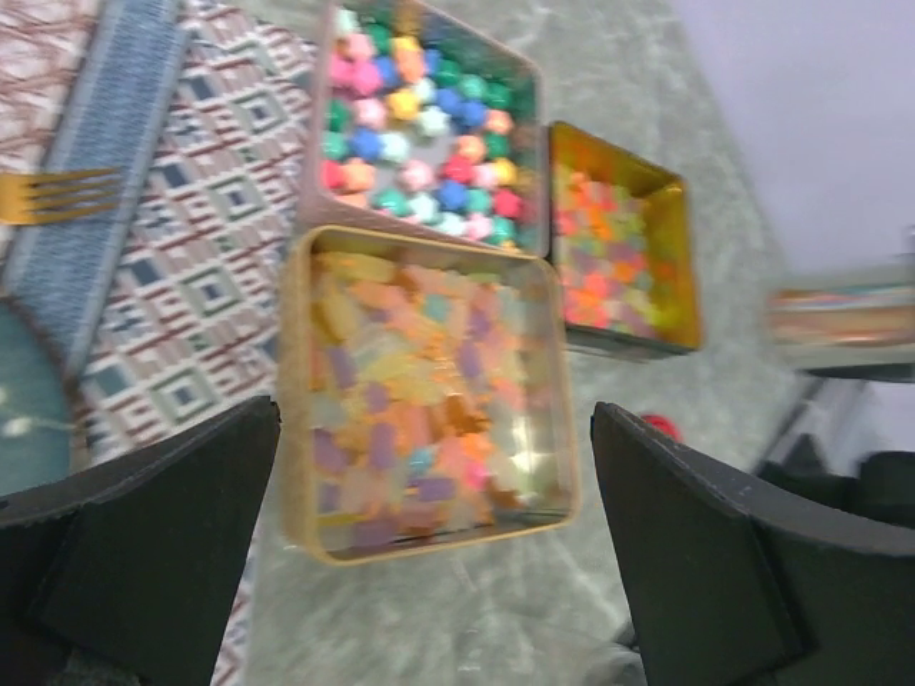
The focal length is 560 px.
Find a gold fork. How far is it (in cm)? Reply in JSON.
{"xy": [33, 199], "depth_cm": 28.1}
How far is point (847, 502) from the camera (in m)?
0.509
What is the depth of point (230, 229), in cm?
33.3
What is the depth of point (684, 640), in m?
0.089
